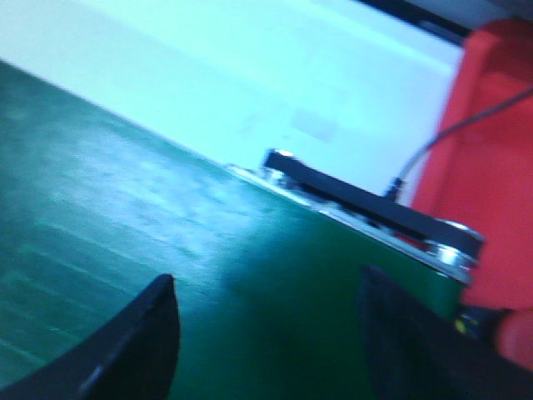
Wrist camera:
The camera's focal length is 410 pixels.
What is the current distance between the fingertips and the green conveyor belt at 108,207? 11.8 centimeters
